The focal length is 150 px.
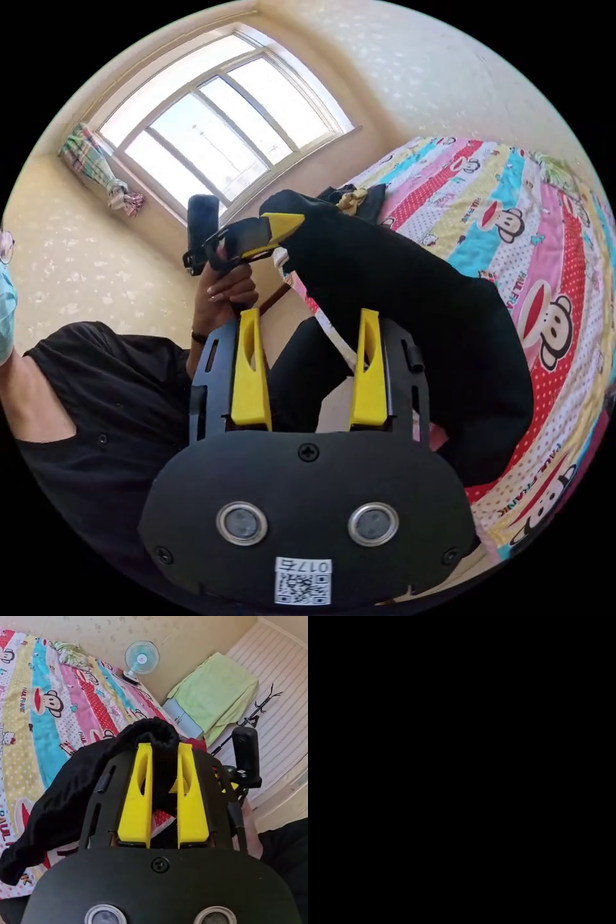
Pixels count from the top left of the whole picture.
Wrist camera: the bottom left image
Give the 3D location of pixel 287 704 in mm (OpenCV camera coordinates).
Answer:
(2262, -1035, 1771)

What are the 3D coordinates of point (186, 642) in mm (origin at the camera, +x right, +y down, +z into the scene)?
(465, -1929, 1736)

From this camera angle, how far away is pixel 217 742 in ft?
8.503

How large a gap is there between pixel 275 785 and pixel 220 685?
2088 mm

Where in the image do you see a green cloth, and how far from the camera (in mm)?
(214,693), 2153 mm

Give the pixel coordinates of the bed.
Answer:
[31,698]

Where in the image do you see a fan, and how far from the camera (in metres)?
[141, 658], 1.423 metres

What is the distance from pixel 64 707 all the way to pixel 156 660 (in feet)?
4.253

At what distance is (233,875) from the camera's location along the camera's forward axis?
4.6 centimetres

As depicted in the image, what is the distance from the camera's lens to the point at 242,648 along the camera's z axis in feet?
6.617

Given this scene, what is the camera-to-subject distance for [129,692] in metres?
1.408

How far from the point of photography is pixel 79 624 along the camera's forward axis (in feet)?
3.274

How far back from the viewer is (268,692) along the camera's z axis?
1.916 meters

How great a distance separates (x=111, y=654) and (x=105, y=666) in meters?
0.208

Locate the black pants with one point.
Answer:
(52, 811)

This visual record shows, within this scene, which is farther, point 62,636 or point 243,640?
point 243,640

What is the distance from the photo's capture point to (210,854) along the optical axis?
0.174 ft

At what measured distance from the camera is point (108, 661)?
1559mm

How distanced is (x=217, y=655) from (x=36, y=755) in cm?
300.0

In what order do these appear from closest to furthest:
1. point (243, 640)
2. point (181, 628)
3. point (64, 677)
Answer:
point (64, 677) < point (181, 628) < point (243, 640)

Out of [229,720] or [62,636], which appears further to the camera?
[229,720]
